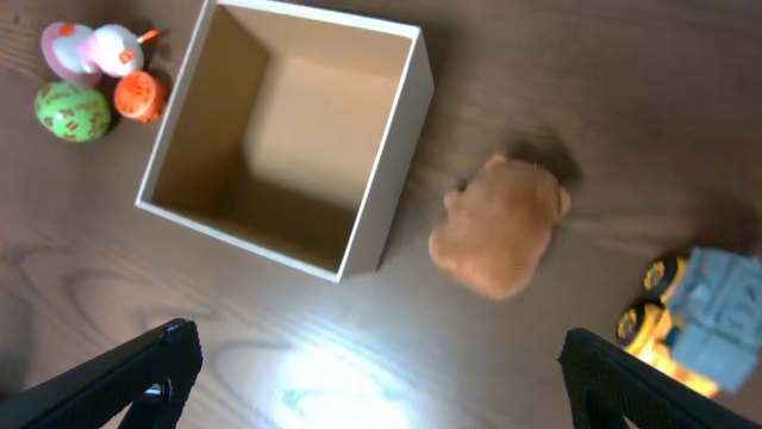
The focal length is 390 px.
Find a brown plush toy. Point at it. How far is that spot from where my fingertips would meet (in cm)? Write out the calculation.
Where the fingertips would meet: at (376, 354), depth ≈ 9.5 cm
Brown plush toy: at (499, 225), depth ≈ 25.6 cm
Forward = object depth − fingertip depth = 25.6 − 9.5 = 16.1 cm
Right of the fingertips ≈ 8.1 cm
Down from the fingertips ≈ -2.6 cm
Straight-line distance = √(forward² + right² + down²) = √(16.1² + 8.1² + (-2.6)²) = 18.2 cm
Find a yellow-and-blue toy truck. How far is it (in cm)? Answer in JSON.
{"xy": [697, 316], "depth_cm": 24.3}
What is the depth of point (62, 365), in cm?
43.5
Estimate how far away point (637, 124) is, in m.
0.32
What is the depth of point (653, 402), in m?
0.07
